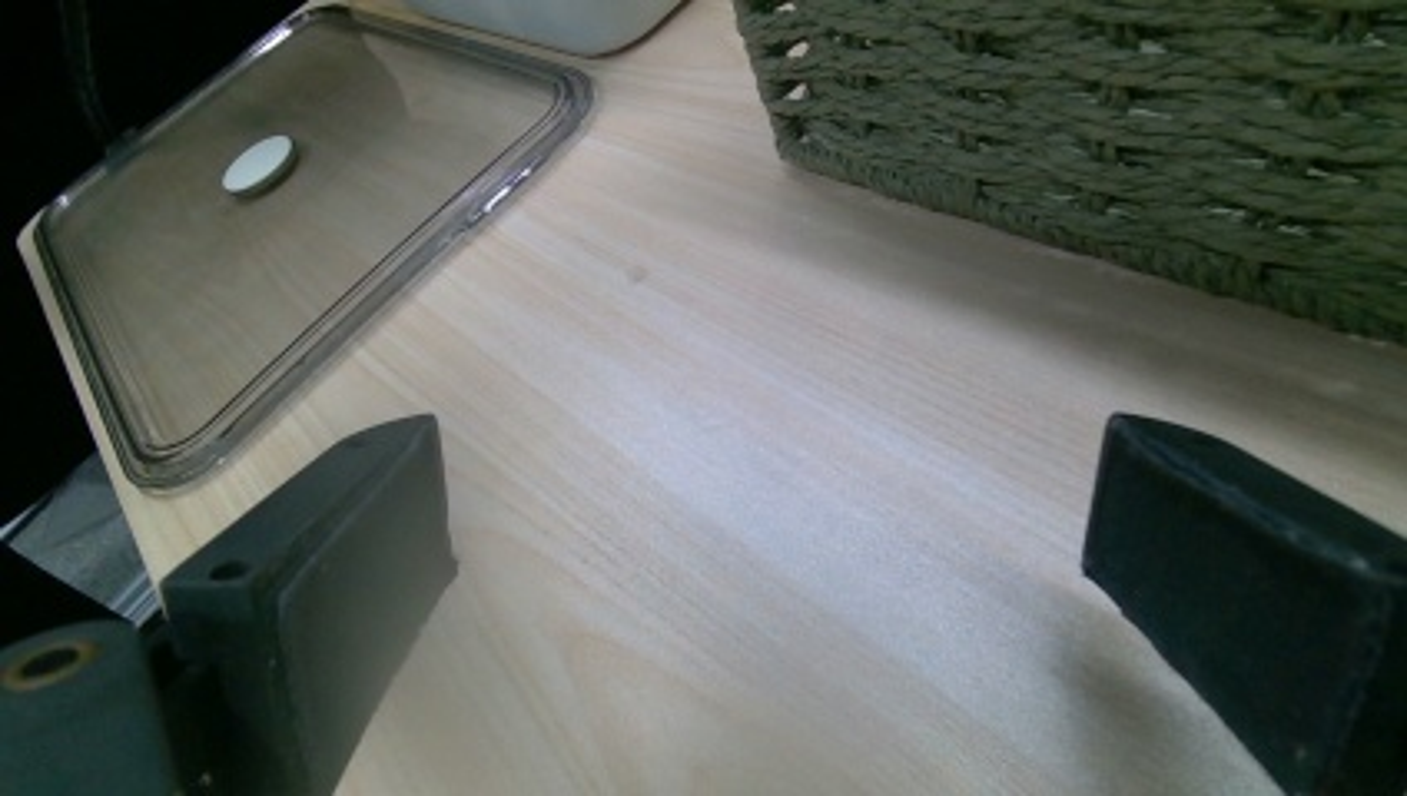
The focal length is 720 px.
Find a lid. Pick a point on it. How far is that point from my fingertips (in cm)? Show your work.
Where the fingertips would meet: pixel (759, 437), depth: about 11.2 cm
Lid: pixel (237, 240), depth: about 29.8 cm
Forward = object depth - fingertip depth = 29.8 - 11.2 = 18.6 cm
Right of the fingertips: about -20.3 cm
Down from the fingertips: about -7.1 cm
Straight-line distance = sqrt(forward^2 + right^2 + down^2) = sqrt(18.6^2 + (-20.3)^2 + (-7.1)^2) = 28.4 cm
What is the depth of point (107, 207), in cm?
37.3
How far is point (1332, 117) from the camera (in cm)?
10.3
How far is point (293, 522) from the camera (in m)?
0.068
